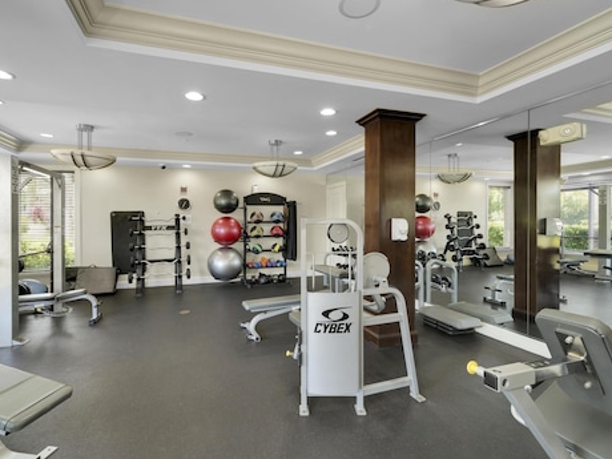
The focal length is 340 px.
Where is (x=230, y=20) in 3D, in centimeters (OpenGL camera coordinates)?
(-53, 144, -234)

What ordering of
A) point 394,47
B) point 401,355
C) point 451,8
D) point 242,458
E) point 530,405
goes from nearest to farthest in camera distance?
1. point 530,405
2. point 242,458
3. point 451,8
4. point 394,47
5. point 401,355

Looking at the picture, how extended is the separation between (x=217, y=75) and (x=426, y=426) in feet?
9.63

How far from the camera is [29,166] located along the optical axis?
3.90 metres

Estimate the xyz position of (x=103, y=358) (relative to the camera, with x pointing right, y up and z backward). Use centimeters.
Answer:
(-203, -129, -325)

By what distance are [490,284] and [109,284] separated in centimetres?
648

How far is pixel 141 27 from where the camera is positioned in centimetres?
223

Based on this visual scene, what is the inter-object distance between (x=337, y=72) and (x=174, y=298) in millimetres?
4838

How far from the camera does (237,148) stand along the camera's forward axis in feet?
20.0

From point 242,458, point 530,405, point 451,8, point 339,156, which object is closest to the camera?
point 530,405

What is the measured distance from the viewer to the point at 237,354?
11.2ft

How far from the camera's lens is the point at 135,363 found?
3145mm

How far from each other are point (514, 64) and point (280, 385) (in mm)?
3289

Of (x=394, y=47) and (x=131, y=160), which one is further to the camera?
(x=131, y=160)

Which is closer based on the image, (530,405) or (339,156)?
(530,405)

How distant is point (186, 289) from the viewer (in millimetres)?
6817

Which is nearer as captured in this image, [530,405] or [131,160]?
[530,405]

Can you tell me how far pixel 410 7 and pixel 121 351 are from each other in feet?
12.9

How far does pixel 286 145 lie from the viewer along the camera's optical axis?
19.1 feet

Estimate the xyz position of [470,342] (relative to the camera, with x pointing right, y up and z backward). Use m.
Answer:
(1.80, -1.26, -3.84)

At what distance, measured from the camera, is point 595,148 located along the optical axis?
3.61m

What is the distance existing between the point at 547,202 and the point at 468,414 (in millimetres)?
2732

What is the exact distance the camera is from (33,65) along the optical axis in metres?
2.40
